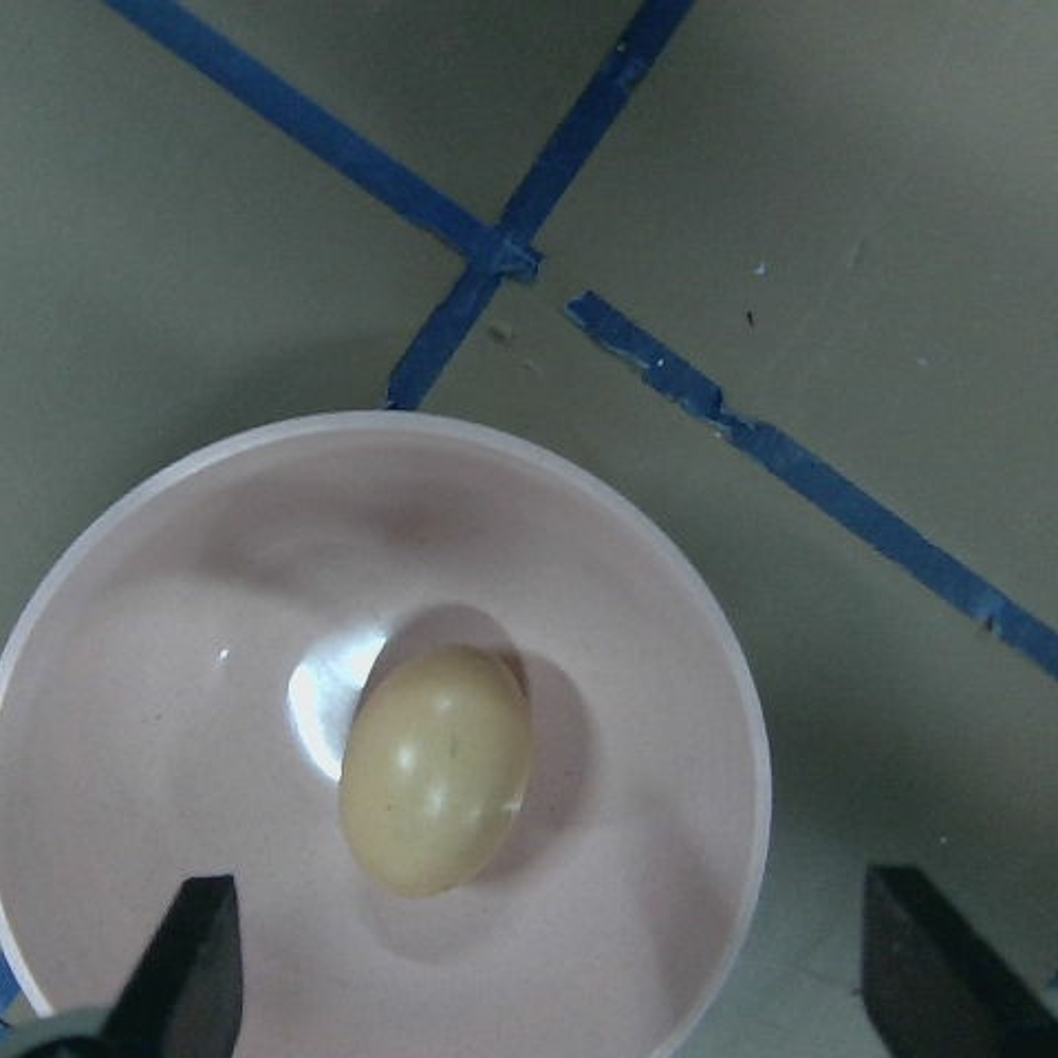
What's the egg's width?
(A) 4.0 cm
(B) 2.0 cm
A
Longest visible extent of the egg?
(A) 5.6 cm
(B) 2.7 cm
A
What's the spatial distance between the egg at (437, 765) and the pink bowl at (186, 666)?
(A) 4.2 cm
(B) 6.4 cm
B
